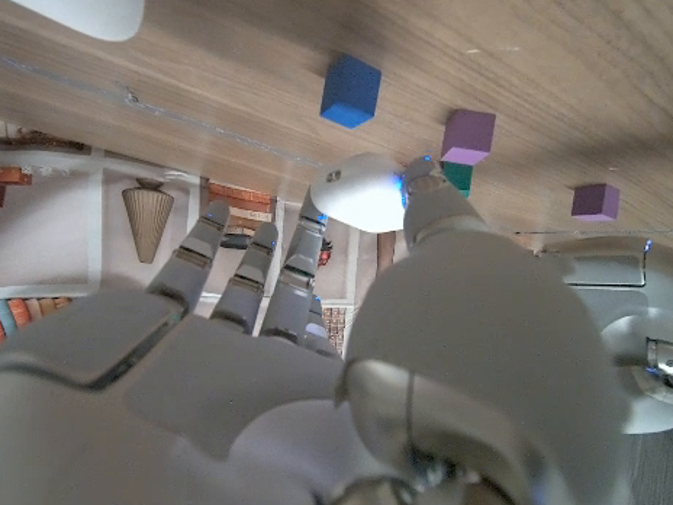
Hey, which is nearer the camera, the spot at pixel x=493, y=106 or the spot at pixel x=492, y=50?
the spot at pixel x=492, y=50

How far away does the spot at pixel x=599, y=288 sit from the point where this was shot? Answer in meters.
0.244 m

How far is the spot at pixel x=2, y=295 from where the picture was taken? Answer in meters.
0.444 m

